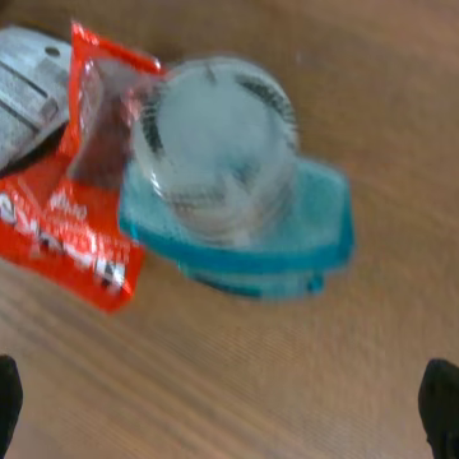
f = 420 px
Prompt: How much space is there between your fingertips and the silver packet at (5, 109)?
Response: 0.236 m

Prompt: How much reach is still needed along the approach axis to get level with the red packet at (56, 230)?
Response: 0.127 m

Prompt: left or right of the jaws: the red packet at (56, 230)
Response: left

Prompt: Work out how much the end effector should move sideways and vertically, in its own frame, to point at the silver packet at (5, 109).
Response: left: 0.134 m, then up: 0.032 m

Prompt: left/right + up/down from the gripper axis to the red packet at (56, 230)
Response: left: 0.086 m, then down: 0.021 m

